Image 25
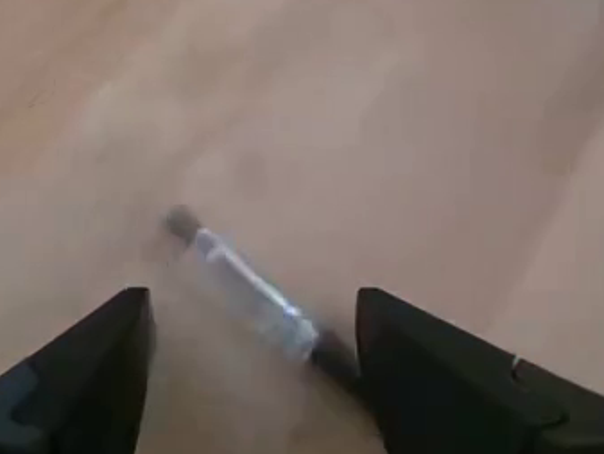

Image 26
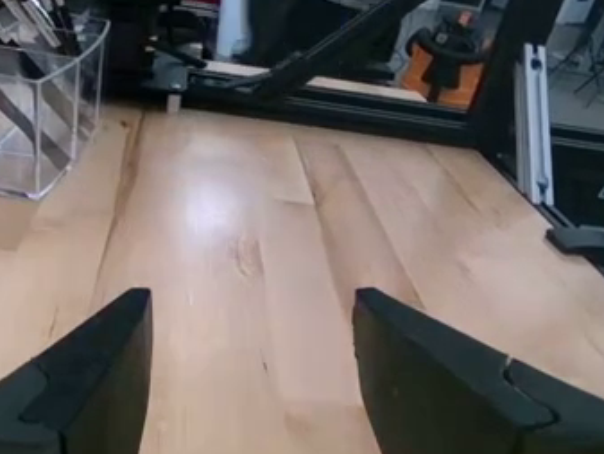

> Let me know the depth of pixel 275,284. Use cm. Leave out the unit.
33.2
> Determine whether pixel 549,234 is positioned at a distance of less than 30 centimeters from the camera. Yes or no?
no
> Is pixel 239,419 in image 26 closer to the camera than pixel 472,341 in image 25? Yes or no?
no
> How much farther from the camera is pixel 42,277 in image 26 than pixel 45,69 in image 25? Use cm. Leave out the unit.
16.8
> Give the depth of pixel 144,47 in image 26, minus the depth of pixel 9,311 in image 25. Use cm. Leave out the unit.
41.0
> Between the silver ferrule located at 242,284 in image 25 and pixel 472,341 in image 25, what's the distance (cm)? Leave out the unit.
4.8
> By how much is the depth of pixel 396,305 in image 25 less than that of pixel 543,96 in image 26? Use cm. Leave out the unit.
45.6
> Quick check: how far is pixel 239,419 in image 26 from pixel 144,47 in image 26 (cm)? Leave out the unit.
38.3
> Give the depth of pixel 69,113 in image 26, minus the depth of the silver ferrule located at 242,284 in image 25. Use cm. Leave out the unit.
23.7
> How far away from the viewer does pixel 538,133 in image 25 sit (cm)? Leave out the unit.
15.1
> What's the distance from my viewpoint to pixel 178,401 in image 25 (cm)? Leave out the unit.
10.8
